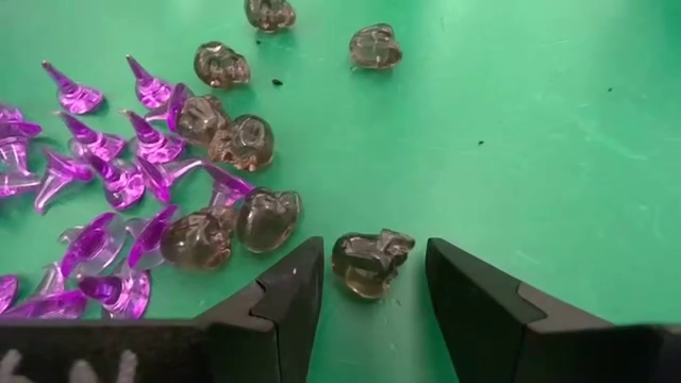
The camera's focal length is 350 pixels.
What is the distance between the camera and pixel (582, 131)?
Approximately 5.4 inches.

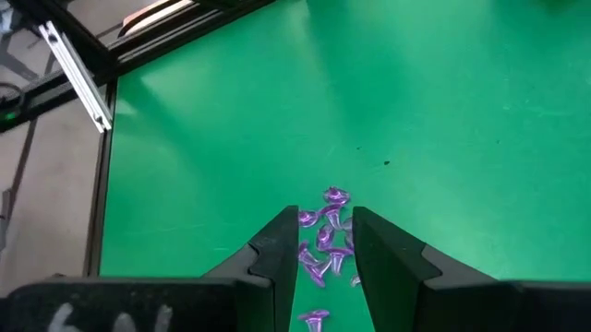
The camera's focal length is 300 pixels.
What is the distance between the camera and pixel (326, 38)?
Approximately 15.0 inches.

